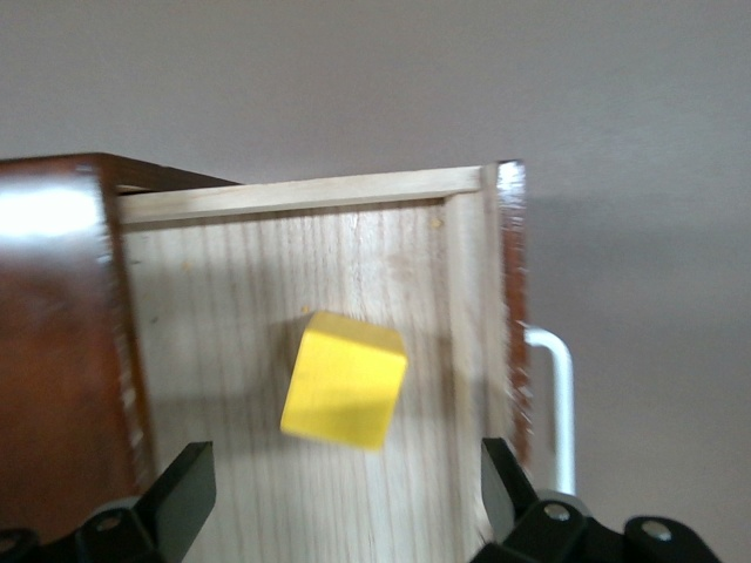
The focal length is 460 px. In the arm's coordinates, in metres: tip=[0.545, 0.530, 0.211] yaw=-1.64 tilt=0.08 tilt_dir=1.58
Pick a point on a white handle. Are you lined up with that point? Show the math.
White handle: pixel (565, 462)
Where the gripper would land: (362, 399)
Error right in the picture ≈ 0.103 m
Error up in the picture ≈ -0.043 m
Picture right, in the arm's axes = (cos(yaw), sin(yaw)) = (cos(-1.64), sin(-1.64)) = (-0.069, -0.998)
Picture up, in the arm's axes = (-sin(yaw), cos(yaw)) = (0.998, -0.069)
Move = error right · picture right + error up · picture up = 0.103 · (-0.069, -0.998) + (-0.043) · (0.998, -0.069) = (-0.050, -0.100) m
Goal = tip + move = (0.545, 0.530) + (-0.050, -0.100) = (0.495, 0.430) m
Length of the move = √((-0.050)² + (-0.100)²) = 0.112 m
Lined up (within 0.02 m)? 0.112 ≥ 0.02, so no
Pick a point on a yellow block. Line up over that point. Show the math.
Yellow block: pixel (350, 366)
Where the gripper would land: (362, 399)
Error right in the picture ≈ -0.005 m
Error up in the picture ≈ 0.016 m
Picture right, in the arm's axes = (cos(yaw), sin(yaw)) = (cos(-1.64), sin(-1.64)) = (-0.069, -0.998)
Picture up, in the arm's axes = (-sin(yaw), cos(yaw)) = (0.998, -0.069)
Move = error right · picture right + error up · picture up = -0.005 · (-0.069, -0.998) + 0.016 · (0.998, -0.069) = (0.016, 0.004) m
Goal = tip + move = (0.545, 0.530) + (0.016, 0.004) = (0.561, 0.534) m
Length of the move = √(0.016² + 0.004²) = 0.016 m
Lined up to begin with (within 0.02 m)? 0.016 < 0.02, so yes
